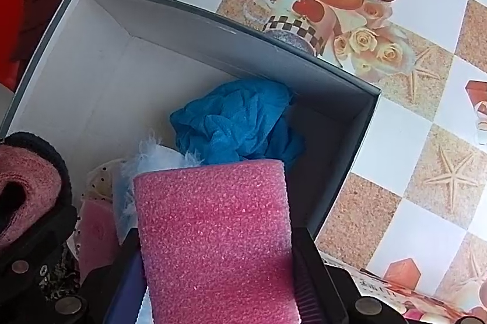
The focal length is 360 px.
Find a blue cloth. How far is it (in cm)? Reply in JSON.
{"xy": [239, 121], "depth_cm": 21.0}
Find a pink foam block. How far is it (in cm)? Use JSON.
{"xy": [213, 226], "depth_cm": 10.6}
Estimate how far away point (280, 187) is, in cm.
10.9
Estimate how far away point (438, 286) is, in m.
0.231
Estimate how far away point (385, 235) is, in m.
0.244
